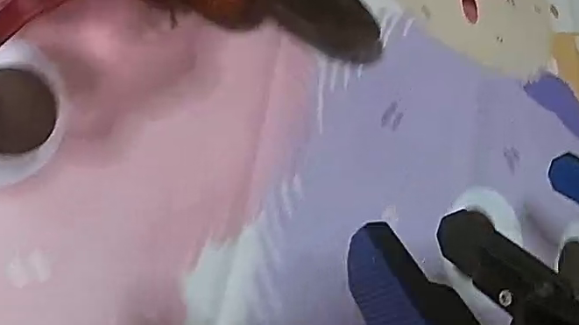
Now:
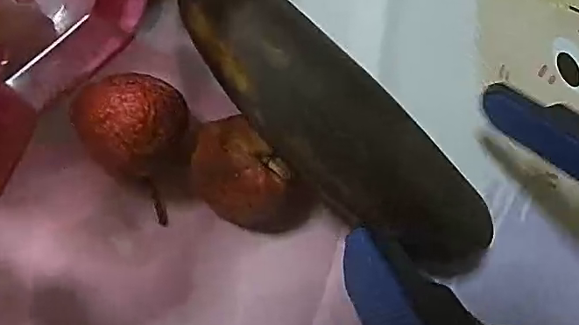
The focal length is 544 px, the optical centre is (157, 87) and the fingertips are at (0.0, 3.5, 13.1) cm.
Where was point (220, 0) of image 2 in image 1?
out of view
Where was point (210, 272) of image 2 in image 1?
[205, 52]
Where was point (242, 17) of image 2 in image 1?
out of view
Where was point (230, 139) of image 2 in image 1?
out of view
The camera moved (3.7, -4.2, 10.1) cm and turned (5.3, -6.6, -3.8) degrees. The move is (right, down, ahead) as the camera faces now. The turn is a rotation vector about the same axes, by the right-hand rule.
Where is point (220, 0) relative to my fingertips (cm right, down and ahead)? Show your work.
Match in image 1: out of view, so can't triangulate
Depth ≈ 13.7 cm
Right of the camera = (x - centre x) · depth / focal length = (220 - 157) · 13.7 / 544 = 1.6 cm
Down from the camera = (y - centre y) · depth / focal length = (0 - 87) · 13.7 / 544 = -2.2 cm
From the fingertips = (right, down, depth) - fingertips = (1.6, -2.2, 13.7) - (0.0, 3.5, 13.1) = (1.6, -5.7, 0.6) cm
If I closed now, would that point be between the fingertips? no
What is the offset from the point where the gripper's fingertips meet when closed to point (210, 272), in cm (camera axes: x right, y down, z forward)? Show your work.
Match in image 1: (205, 52)
Lens distortion: small
Corrected for the turn = (205, 52) rotated by (-5.3, 6.6, 3.8) degrees = (270, 108)
Disparity in y = 108 - 272 = -164 px
Pixels from centre = 108 - 87 = 21 px
Depth = (focal length · move down - pixels from centre · move ahead) / disparity = (544 · (-4.2) - 21 · 10.1) / (-164) = (-2284.8 - 212.1) / (-164) = -2496.9 / (-164) = 15.2 cm
Right of the camera ≈ 1.6 cm
Down from the camera ≈ 5.4 cm
From the fingertips = (right, down, depth) - fingertips = (1.6, 5.4, 15.2) - (0.0, 3.5, 13.1) = (1.6, 1.9, 2.1) cm
If I closed now, would that point be between the fingertips? no
